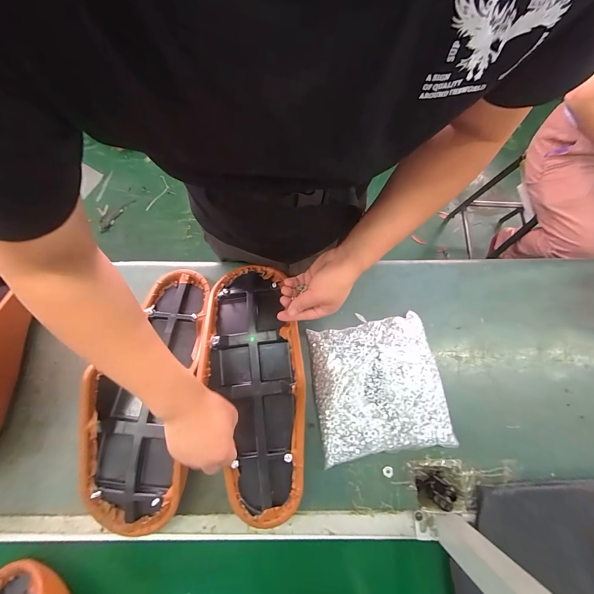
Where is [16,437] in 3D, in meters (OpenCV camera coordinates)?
(-0.546, 0.274, 0.534)

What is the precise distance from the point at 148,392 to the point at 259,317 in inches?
10.22

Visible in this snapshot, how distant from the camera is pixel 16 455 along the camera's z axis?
0.53 m

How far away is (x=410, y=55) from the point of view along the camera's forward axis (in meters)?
0.17

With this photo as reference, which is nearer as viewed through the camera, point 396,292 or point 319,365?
point 319,365

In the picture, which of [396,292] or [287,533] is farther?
[396,292]

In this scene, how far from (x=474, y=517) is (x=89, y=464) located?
0.67 m

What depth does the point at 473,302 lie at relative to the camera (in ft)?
2.06

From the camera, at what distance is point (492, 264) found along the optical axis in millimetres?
645

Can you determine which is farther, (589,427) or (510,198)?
(510,198)

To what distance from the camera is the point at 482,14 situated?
0.495 ft

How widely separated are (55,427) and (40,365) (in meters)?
0.14

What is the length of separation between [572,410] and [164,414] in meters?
0.75

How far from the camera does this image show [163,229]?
1.56 meters

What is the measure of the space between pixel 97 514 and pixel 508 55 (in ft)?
2.48

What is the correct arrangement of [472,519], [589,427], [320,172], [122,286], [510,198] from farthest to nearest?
[510,198] → [589,427] → [472,519] → [122,286] → [320,172]

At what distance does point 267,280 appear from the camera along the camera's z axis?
1.989 ft

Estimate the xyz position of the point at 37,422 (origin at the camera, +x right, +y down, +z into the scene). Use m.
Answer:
(-0.517, 0.249, 0.545)

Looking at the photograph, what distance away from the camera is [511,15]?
15.4 centimetres

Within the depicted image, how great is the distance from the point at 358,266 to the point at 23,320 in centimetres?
68.3

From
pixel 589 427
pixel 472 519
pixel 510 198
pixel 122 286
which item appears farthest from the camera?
pixel 510 198

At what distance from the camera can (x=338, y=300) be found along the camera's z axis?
0.42 meters

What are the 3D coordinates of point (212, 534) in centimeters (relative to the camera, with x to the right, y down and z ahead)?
(-14.8, 41.8, 48.3)
